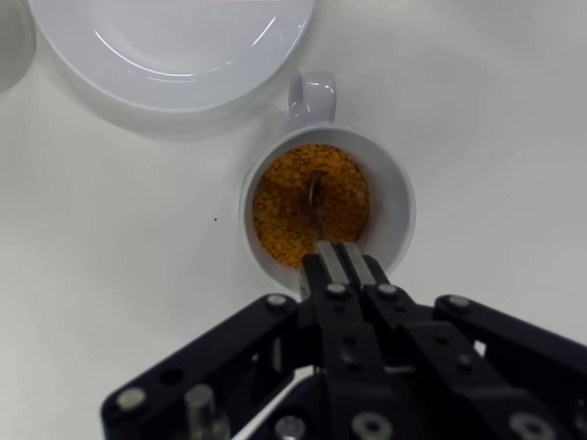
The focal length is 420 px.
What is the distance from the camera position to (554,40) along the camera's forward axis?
317mm

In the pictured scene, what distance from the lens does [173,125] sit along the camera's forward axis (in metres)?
0.288

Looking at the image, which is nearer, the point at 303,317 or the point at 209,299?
the point at 303,317

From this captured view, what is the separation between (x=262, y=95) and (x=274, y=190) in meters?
0.104

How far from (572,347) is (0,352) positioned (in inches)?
13.45

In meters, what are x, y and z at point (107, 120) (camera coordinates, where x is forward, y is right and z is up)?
(0.281, -0.130, 0.070)

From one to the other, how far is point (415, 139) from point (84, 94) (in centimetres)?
23.6

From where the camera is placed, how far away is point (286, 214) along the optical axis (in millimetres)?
224

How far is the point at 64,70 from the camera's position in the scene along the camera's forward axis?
273mm

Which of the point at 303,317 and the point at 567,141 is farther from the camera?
the point at 567,141

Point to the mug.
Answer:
(392,194)

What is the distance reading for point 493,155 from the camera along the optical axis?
32.2 centimetres

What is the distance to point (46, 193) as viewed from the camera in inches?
11.07

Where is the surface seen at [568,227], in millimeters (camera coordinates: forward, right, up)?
(337, 206, -5)

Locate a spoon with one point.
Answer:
(315,193)

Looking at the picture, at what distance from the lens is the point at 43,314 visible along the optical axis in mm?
291

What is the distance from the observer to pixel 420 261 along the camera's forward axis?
325 millimetres

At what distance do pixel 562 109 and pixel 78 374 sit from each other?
0.406 m

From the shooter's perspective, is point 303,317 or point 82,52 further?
point 82,52
